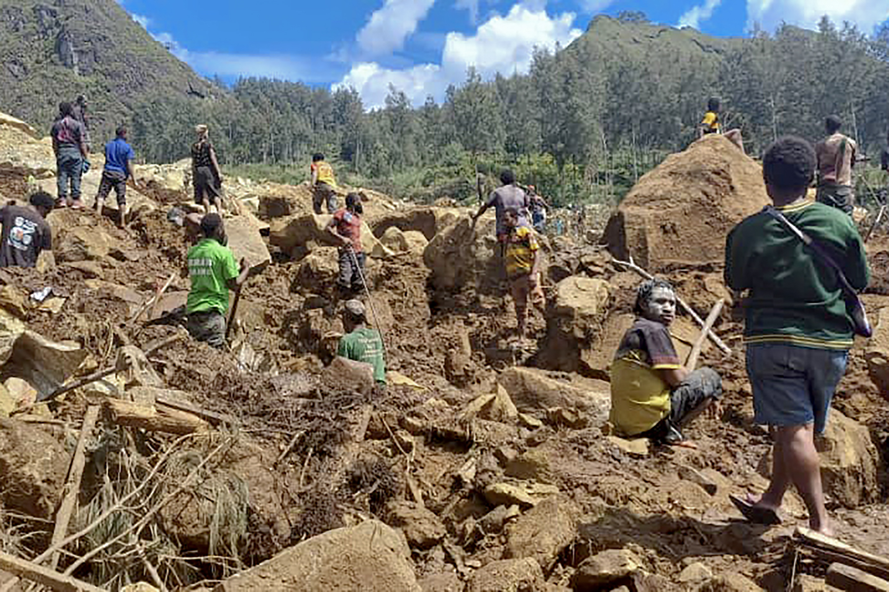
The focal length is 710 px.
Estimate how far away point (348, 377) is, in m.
4.594
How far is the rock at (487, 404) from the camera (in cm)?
450.4
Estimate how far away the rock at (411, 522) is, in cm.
320.5
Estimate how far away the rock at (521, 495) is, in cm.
324.6
